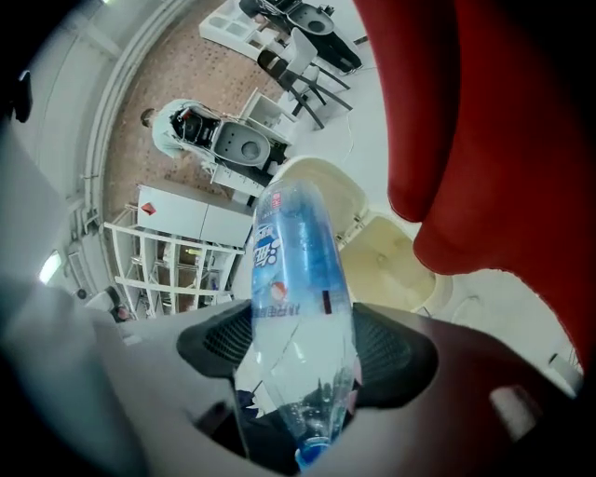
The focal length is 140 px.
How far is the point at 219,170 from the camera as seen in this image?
4.612 feet

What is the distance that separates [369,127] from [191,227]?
6.909ft

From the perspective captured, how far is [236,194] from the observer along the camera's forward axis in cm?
212.0

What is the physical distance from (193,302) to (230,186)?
8.326 feet

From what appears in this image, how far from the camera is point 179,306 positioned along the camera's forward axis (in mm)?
2349

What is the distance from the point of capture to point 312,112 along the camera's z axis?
1.04m

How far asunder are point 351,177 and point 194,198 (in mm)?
1702

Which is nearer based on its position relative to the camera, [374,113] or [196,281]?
[374,113]

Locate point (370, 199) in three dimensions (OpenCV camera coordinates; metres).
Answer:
(0.387, -0.196, 0.731)

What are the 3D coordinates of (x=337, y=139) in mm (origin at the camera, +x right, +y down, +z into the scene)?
(302, -795, 1021)

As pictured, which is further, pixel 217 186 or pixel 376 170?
pixel 217 186

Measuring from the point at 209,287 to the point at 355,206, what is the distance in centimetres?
330.5

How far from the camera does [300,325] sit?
0.223 ft

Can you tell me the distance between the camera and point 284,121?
58.92 inches

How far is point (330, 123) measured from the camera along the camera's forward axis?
1141mm

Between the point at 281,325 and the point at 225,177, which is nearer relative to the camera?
the point at 281,325

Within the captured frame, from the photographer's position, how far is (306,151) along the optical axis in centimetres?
133.3

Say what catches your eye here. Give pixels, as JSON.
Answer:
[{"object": "bottle", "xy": [296, 308]}, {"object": "bin", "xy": [396, 262]}]
